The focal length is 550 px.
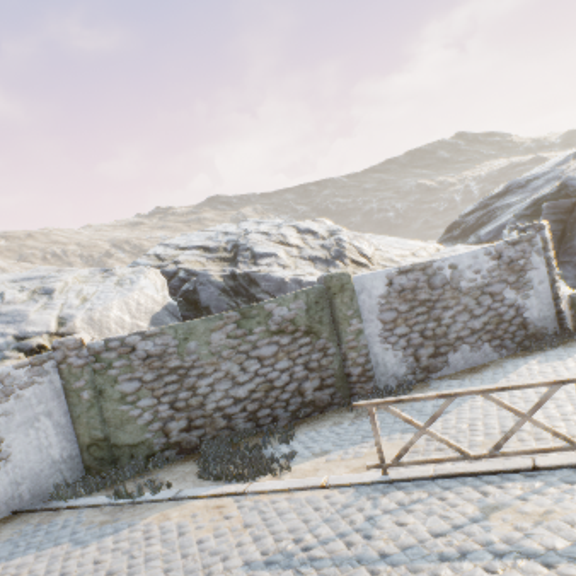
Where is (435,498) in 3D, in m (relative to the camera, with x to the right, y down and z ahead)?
(2.02, 2.92, 7.44)

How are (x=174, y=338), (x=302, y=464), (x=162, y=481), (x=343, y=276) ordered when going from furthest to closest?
(x=343, y=276), (x=174, y=338), (x=162, y=481), (x=302, y=464)

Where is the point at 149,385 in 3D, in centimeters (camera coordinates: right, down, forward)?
(-312, 223, 1201)

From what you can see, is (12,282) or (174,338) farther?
(12,282)

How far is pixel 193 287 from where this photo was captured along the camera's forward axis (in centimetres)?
1690

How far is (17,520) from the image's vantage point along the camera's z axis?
34.1 ft

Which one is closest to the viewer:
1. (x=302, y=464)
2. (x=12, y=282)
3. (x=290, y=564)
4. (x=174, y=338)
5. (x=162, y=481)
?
(x=290, y=564)

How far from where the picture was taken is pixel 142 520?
8.98m

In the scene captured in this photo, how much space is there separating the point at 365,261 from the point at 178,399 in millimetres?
11308

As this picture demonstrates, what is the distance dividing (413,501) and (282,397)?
18.6 feet

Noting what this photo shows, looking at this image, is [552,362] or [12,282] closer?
[552,362]

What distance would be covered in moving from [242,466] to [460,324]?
23.3 ft

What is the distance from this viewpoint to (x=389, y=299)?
44.8 feet

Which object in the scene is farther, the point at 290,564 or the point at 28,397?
the point at 28,397

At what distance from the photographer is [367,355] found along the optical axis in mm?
13280

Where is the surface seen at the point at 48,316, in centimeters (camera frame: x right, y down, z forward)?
(-601, 75, 1347)

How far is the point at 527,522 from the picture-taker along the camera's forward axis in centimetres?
634

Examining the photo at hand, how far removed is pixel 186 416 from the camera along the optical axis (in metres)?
12.2

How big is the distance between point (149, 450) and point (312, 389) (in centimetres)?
403

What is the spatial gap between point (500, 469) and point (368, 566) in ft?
8.89

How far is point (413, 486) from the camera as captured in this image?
797 centimetres

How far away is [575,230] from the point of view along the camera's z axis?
23.4 metres

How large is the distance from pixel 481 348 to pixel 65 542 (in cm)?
1065
